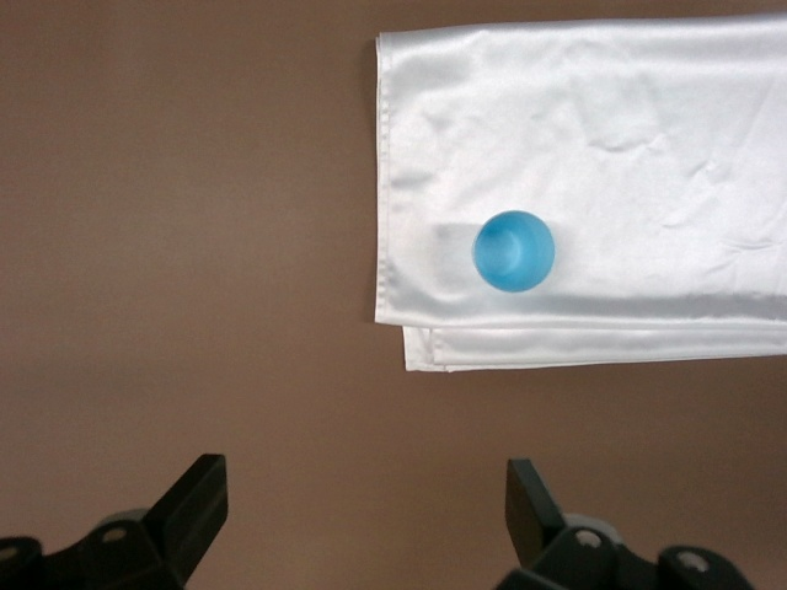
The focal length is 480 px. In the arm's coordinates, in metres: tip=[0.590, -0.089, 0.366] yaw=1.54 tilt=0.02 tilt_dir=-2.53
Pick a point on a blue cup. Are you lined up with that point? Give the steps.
Blue cup: at (514, 245)
Spot straight below the gripper: (393, 333)
Gap right in the picture ≈ 0.114 m
Gap up in the picture ≈ 0.091 m
Picture right, in the arm's axes = (cos(yaw), sin(yaw)) = (cos(1.54), sin(1.54)) = (0.031, 1.000)
Picture up, in the arm's axes = (-sin(yaw), cos(yaw)) = (-1.000, 0.031)
Move = gap right × picture right + gap up × picture up = 0.114 × (0.031, 1.000) + 0.091 × (-1.000, 0.031) = (-0.087, 0.117) m
Goal = tip + move = (0.590, -0.089) + (-0.087, 0.117) = (0.503, 0.028) m
Length of the move = √((-0.087)² + 0.117²) = 0.146 m
Lined up (within 0.02 m)? 0.146 ≥ 0.02, so no
